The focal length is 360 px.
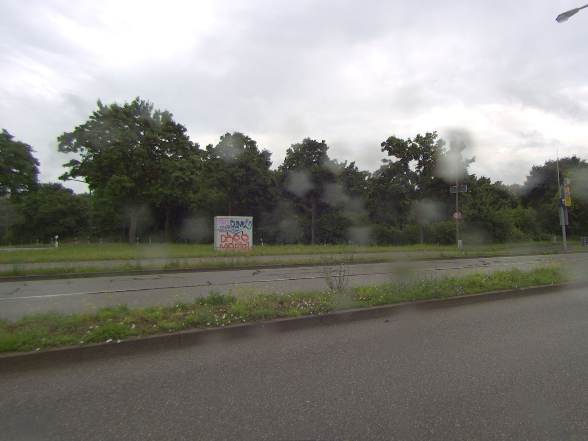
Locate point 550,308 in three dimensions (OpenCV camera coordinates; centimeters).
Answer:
(474, 155, 650)

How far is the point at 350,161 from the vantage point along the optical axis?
54579 mm

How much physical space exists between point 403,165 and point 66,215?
73.8 meters

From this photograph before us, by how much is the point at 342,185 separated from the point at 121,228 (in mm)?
37080

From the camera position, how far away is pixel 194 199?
171ft

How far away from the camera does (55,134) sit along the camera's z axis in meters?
33.9

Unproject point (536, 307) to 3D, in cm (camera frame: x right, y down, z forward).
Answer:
(440, 152, 639)

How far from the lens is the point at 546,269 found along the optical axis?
29.9ft

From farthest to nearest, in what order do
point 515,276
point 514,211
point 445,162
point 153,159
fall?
point 514,211, point 153,159, point 445,162, point 515,276

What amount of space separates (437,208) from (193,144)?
5701cm

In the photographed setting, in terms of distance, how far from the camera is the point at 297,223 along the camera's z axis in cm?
4282

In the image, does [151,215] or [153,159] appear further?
[151,215]

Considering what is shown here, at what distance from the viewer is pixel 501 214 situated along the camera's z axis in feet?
139

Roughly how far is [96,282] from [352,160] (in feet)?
158

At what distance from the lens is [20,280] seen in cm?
1101

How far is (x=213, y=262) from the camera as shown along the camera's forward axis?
1400 centimetres

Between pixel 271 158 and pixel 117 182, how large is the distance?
2191cm

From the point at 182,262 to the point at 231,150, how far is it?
110 ft

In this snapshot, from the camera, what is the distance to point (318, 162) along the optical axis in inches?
1712

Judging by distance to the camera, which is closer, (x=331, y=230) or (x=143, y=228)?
(x=331, y=230)

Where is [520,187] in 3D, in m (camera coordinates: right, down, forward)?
(36.07, -4.96, 56.26)

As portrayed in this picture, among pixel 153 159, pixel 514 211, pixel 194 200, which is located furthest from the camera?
pixel 194 200

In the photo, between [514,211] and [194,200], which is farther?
[194,200]
